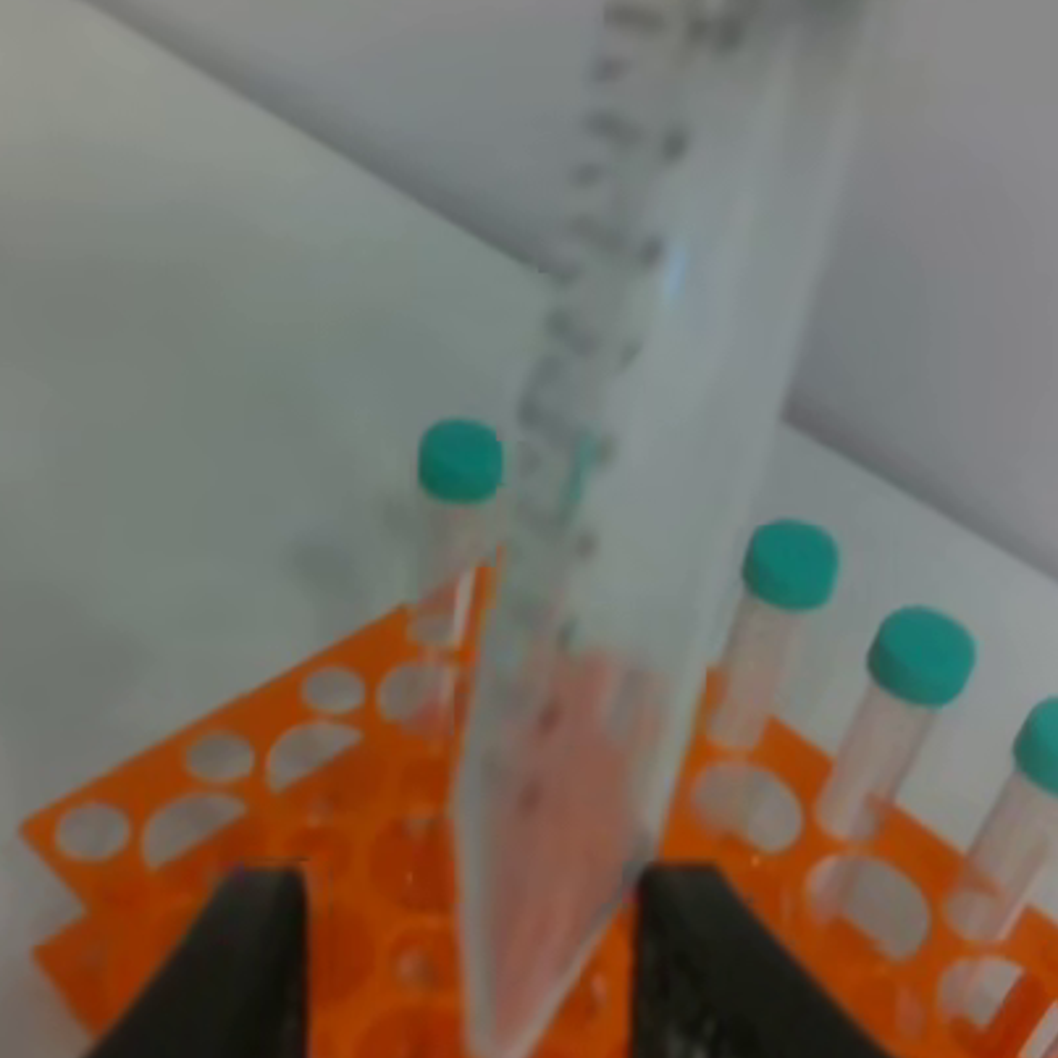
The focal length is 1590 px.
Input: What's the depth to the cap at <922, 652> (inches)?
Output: About 14.5 in from the camera.
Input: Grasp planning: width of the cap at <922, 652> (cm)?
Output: roughly 2.3 cm
